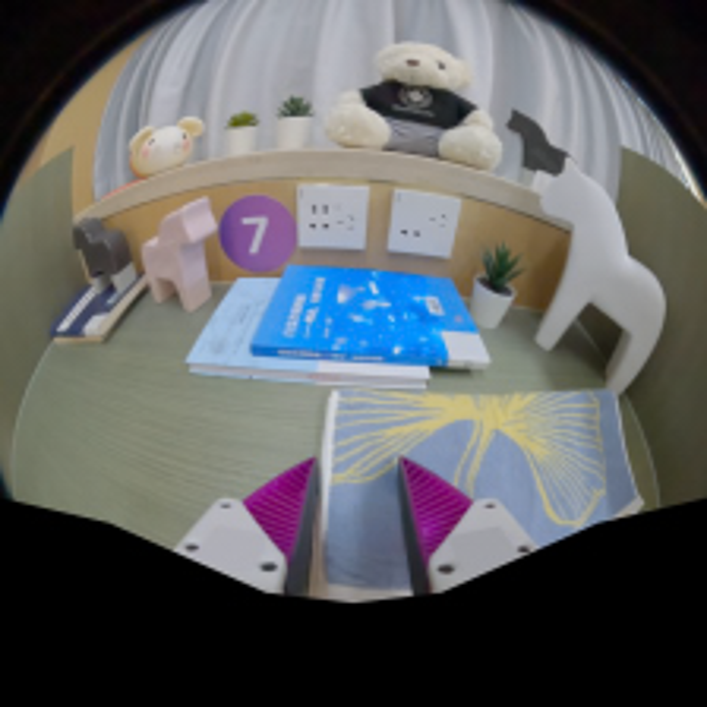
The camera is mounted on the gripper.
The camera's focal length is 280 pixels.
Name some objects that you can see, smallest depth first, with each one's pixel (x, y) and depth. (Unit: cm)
light blue book: [557, 462], 18.2 cm
light blue book: [222, 348], 26.5 cm
pink animal figurine: [172, 260], 28.4 cm
blue book: [314, 314], 29.5 cm
small potted succulent: [493, 295], 31.0 cm
white power socket: [421, 222], 32.0 cm
white power socket: [329, 216], 32.0 cm
purple round sticker: [257, 235], 34.3 cm

